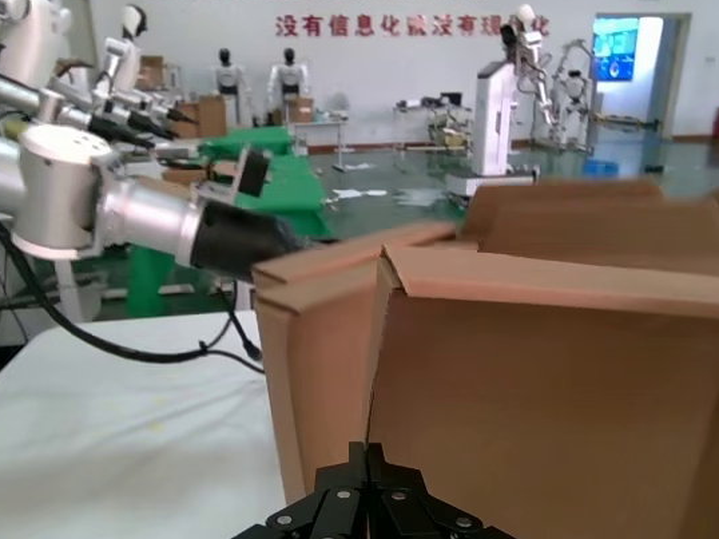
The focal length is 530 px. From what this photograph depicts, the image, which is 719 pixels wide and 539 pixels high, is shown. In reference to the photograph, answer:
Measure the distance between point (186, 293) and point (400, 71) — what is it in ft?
15.230

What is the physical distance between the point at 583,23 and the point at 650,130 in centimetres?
149.4

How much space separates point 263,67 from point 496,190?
5961 mm

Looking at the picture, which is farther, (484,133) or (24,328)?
(484,133)

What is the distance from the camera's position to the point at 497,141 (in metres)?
4.350

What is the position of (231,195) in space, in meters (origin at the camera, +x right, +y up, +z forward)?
(-0.126, 0.073, 0.516)

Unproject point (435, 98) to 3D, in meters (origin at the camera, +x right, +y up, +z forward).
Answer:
(0.898, 2.039, 6.268)

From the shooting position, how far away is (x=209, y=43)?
5645 millimetres

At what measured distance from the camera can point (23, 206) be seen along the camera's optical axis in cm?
48.3

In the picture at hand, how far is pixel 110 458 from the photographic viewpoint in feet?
1.776

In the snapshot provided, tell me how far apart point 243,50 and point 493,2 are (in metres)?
2.912

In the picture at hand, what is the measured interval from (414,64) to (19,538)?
20.819 feet

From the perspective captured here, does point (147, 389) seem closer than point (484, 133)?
Yes

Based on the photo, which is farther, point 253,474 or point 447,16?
point 447,16

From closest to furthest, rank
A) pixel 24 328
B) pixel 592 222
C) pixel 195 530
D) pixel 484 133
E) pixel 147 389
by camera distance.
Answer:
1. pixel 592 222
2. pixel 195 530
3. pixel 147 389
4. pixel 24 328
5. pixel 484 133

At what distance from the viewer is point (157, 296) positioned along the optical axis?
1664mm

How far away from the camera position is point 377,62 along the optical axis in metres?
6.060

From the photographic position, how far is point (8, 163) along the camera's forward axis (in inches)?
18.68

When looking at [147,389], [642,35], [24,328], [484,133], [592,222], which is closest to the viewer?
[592,222]

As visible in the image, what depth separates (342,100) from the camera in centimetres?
610.8

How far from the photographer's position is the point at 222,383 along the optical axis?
67.9cm

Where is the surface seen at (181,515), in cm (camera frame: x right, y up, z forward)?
(-16.3, -22.5, 47.2)

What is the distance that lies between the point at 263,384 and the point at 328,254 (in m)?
0.327
